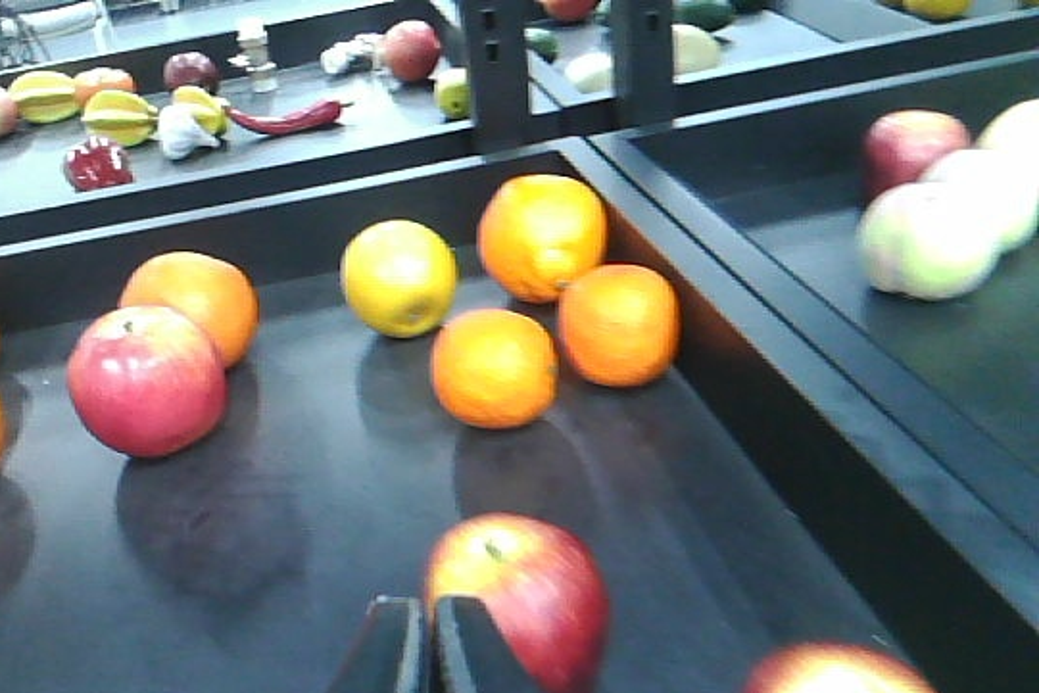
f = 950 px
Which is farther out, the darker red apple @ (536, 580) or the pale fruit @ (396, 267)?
The pale fruit

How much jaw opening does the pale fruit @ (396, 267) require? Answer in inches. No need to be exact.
Approx. 3 inches

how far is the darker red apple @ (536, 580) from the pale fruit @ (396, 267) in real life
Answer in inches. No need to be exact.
Approx. 14 inches

